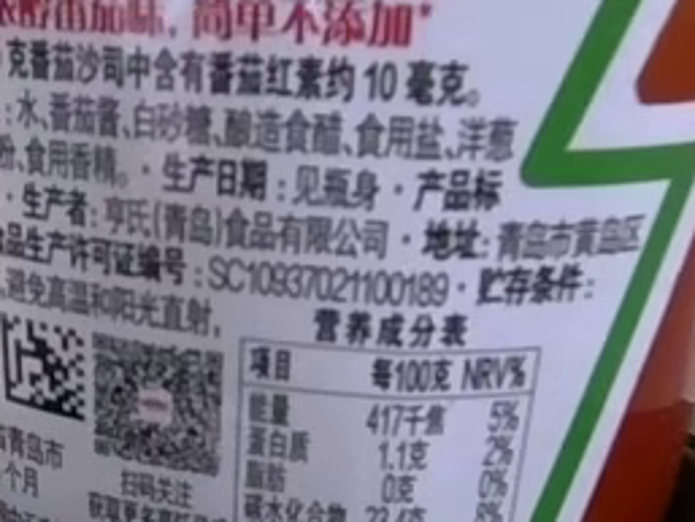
**Locate a white label and estimate the distance from the camera (mm).**
(255,212), 56 mm

